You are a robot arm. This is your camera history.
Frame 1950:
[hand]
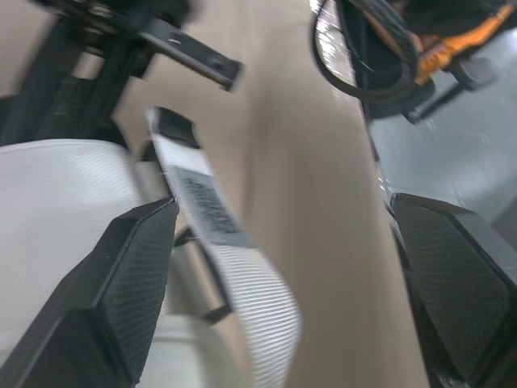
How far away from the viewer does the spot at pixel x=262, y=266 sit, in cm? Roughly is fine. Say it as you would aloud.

eleven centimetres

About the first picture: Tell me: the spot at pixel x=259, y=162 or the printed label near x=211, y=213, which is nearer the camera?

the printed label near x=211, y=213

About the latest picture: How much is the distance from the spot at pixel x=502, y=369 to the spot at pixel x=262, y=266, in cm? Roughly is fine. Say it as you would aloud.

seven centimetres

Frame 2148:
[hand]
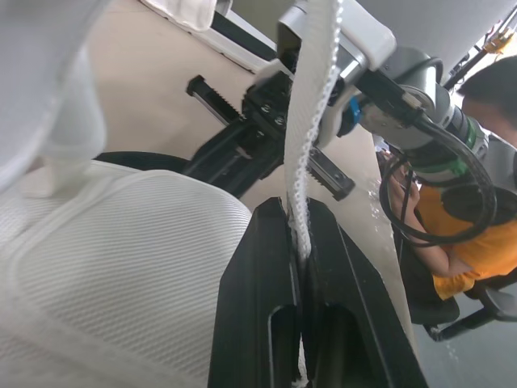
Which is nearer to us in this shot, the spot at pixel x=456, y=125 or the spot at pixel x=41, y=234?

the spot at pixel x=41, y=234

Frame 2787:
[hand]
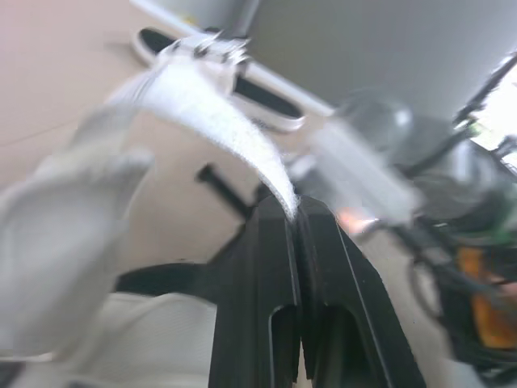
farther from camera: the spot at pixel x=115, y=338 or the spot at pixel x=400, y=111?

the spot at pixel x=400, y=111

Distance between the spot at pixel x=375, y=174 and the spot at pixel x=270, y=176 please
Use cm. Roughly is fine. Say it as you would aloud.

nine centimetres

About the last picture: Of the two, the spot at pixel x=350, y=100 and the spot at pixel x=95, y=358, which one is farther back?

the spot at pixel x=350, y=100

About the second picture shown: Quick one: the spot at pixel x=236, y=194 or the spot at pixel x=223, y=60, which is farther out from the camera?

the spot at pixel x=223, y=60

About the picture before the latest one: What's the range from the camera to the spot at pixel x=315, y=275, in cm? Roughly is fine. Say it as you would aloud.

six centimetres

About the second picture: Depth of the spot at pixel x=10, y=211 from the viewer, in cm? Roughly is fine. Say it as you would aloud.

twelve centimetres

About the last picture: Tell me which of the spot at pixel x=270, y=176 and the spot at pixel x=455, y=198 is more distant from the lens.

the spot at pixel x=455, y=198

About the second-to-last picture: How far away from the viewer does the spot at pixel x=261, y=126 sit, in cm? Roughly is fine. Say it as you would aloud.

eighteen centimetres

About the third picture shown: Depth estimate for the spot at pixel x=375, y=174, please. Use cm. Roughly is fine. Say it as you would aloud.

fifteen centimetres

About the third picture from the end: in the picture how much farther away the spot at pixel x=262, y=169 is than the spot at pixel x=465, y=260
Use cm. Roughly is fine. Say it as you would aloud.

fifteen centimetres

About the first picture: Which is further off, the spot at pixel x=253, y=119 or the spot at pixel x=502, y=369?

the spot at pixel x=253, y=119

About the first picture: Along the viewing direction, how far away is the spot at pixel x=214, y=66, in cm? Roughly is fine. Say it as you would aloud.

fourteen centimetres

